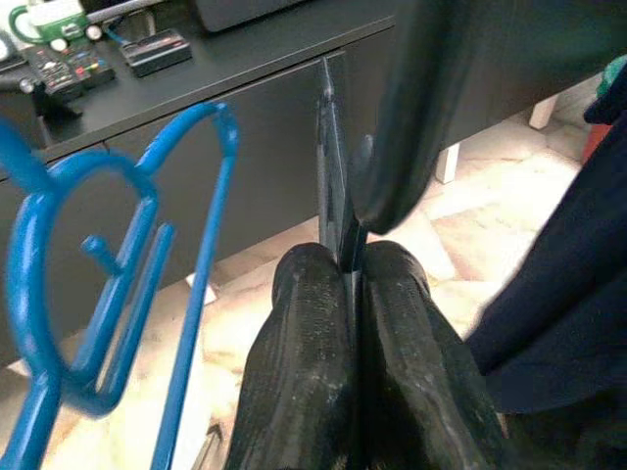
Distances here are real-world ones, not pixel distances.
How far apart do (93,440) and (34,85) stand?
26.65 inches

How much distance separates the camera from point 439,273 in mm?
946

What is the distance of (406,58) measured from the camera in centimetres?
5.0

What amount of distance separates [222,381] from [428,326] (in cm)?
85.1

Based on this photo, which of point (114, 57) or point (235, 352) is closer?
point (114, 57)

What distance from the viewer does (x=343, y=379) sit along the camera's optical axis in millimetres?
57

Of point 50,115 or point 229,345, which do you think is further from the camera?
point 229,345

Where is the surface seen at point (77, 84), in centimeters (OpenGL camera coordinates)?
(-34.4, 21.5, -56.4)

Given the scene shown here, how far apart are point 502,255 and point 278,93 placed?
0.669 meters

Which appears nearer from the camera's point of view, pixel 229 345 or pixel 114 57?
pixel 114 57

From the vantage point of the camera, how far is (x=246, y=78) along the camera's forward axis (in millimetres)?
561

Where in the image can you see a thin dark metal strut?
[332,176]

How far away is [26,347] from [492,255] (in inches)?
38.91

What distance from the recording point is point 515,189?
1078mm

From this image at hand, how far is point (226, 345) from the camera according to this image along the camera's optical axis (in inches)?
34.82

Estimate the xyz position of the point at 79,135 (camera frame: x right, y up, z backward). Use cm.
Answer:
(-30.0, 12.5, -49.6)

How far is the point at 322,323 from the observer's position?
6.4 cm

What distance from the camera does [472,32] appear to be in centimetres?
5.0
